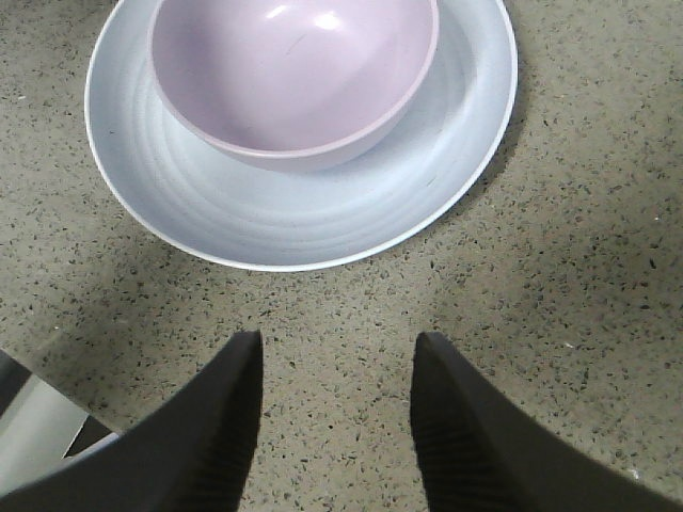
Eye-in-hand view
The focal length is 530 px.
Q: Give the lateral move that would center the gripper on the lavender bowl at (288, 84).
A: Best guess: 0.027 m to the left.
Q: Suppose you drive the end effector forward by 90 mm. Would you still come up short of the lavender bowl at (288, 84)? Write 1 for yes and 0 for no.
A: 1
